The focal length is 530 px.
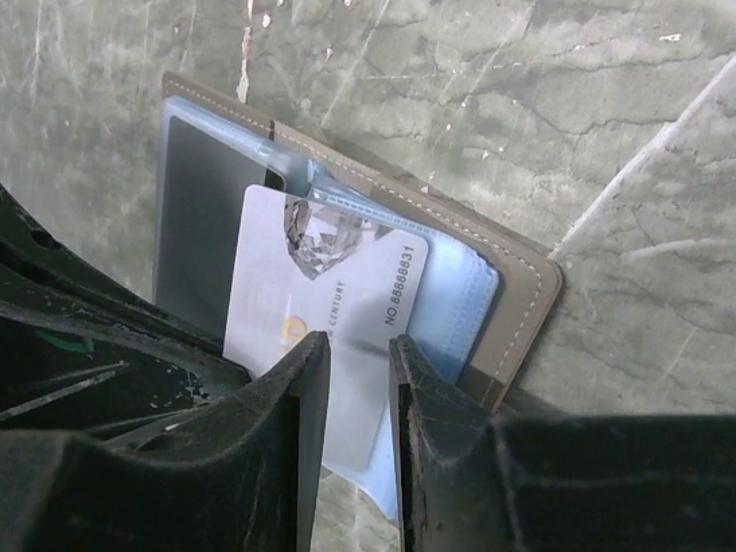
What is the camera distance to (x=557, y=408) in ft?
0.427

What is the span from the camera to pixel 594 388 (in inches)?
4.84

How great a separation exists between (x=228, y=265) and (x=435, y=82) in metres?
0.095

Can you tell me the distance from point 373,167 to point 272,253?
40 millimetres

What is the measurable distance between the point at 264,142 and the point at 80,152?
0.171m

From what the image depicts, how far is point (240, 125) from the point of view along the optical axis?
0.590ft

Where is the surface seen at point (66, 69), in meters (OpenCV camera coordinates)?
(-0.156, -0.107, 0.276)

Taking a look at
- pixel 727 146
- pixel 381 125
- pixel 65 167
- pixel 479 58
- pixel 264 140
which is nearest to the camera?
pixel 727 146

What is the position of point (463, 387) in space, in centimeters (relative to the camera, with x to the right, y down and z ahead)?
(2.6, 3.0, 14.4)

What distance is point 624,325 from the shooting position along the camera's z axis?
4.54 inches

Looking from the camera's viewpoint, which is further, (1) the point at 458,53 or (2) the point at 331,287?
(2) the point at 331,287

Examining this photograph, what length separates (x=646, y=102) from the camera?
0.104 m

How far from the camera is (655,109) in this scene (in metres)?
0.103

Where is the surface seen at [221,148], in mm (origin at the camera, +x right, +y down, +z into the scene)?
(-48, -42, 175)

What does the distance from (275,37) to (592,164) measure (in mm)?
110

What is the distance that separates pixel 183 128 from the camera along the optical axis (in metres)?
0.185

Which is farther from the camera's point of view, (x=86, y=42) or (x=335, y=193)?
(x=86, y=42)

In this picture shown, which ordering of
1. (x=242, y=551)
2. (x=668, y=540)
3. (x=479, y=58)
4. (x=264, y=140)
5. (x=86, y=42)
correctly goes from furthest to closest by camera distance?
(x=86, y=42) > (x=264, y=140) > (x=479, y=58) > (x=242, y=551) > (x=668, y=540)

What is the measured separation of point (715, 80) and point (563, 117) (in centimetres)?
2.9

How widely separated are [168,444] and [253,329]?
0.103 m

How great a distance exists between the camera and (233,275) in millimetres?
184

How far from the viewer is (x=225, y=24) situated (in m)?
0.185

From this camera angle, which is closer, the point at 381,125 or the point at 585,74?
the point at 585,74
